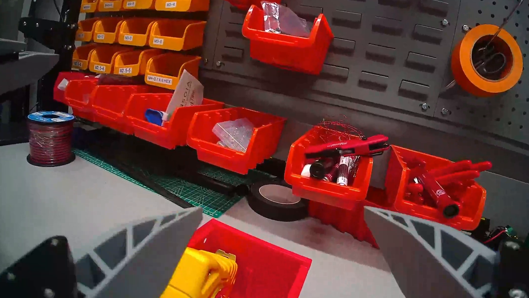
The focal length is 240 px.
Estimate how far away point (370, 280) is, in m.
0.298
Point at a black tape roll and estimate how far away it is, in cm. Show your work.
Location: (271, 199)
Edge pixels: (247, 198), (308, 202)
Apparent size = √((308 − 247)² + (202 − 198)²) = 61 px
Physical size ≈ 10.9 cm
Depth = focal length × physical size ÷ apparent size = 240 × 10.9 ÷ 61 = 42.9 cm
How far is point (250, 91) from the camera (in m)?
0.513
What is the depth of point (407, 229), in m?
0.080
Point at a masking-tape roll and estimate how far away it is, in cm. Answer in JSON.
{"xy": [465, 74], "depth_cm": 33.9}
